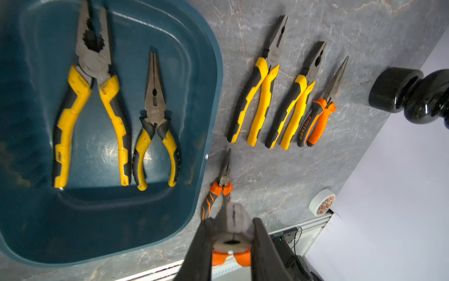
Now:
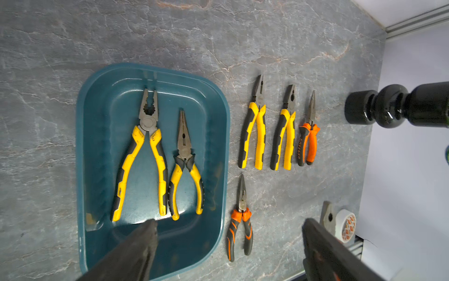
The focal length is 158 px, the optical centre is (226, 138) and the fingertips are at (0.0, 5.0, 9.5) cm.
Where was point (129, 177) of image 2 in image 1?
[73, 137]
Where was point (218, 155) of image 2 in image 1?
[201, 125]
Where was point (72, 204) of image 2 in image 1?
out of view
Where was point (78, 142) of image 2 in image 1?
out of view
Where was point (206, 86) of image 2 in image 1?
[188, 17]
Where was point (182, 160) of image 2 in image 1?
[152, 125]
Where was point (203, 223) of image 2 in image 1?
[175, 195]
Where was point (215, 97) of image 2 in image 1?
[203, 42]
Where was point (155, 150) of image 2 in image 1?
[109, 108]
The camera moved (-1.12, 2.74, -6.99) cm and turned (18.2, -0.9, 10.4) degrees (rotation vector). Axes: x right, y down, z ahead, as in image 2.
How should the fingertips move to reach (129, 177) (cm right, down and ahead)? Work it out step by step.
Match in image 1: (73, 137)
Lens distortion: small
Without the rotation = (73, 137) rotated by (-18.2, 0.9, -10.4) degrees = (73, 218)
Parallax in x = 73 − 129 = -56 px
Pixels from centre = 73 − 226 = -153 px
Depth = (focal length × move right − pixels from centre × move ahead) / parallax = (158 × (-1.12) − (-153) × (-6.99)) / (-56) = (-176.96 − 1069.47) / (-56) = -1246.43 / (-56) = 22.3 cm
Right of the camera ≈ -13.8 cm
Down from the camera ≈ 5.1 cm
From the fingertips = (right, down, depth) − fingertips = (-13.8, 5.1, 22.3) − (0.0, 5.0, 9.5) = (-13.8, 0.1, 12.8) cm
If I closed now, would that point be between the fingertips? no
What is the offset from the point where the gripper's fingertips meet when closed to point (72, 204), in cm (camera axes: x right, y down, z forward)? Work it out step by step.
Match in image 1: out of view, so can't triangulate
Estimated depth ≈ 20.6 cm
Right of the camera ≈ -20.2 cm
Down from the camera ≈ 8.1 cm
From the fingertips = (right, down, depth) − fingertips = (-20.2, 8.1, 20.6) − (0.0, 5.0, 9.5) = (-20.2, 3.1, 11.1) cm
If I closed now, would that point be between the fingertips? no
